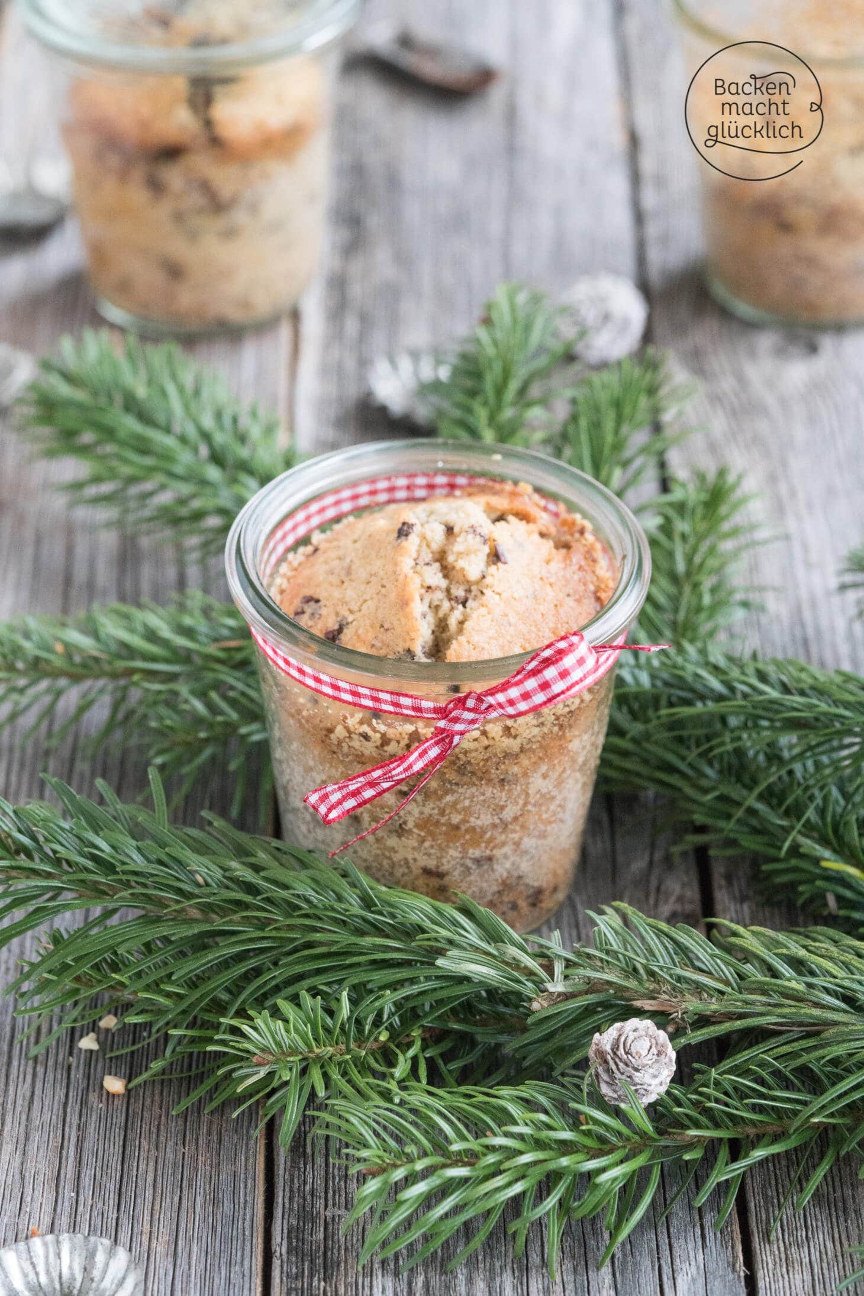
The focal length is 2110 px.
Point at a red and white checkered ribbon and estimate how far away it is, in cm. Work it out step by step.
Pixel: (451, 714)
Opposite edges: (307, 505), (478, 726)
Size in the image = √((478 − 307)² + (726 − 505)²) = 279 px
Actual size ≈ 5.5 cm
Depth = focal length × actual size / size in the image = 2110 × 5.5 / 279 = 41.6 cm
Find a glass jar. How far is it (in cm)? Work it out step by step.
Pixel: (494, 766)
Opposite edges: (366, 447), (517, 929)
Size in the image = √((517 − 366)² + (929 − 447)²) = 505 px
Actual size ≈ 10.4 cm
Depth = focal length × actual size / size in the image = 2110 × 10.4 / 505 = 43.5 cm
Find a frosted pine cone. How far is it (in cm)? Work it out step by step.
Pixel: (604, 316)
Opposite edges: (599, 275), (611, 363)
Size in the image = √((611 − 599)² + (363 − 275)²) = 89 px
Actual size ≈ 2.5 cm
Depth = focal length × actual size / size in the image = 2110 × 2.5 / 89 = 59.3 cm
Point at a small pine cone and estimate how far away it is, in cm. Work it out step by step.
Pixel: (632, 1060)
Opposite edges: (588, 1060), (674, 1060)
Size in the image = 674 − 588 = 86 px
Actual size ≈ 1.6 cm
Depth = focal length × actual size / size in the image = 2110 × 1.6 / 86 = 39.3 cm
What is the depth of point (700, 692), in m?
0.470
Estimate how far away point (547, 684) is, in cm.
40.6
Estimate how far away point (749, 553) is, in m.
0.571
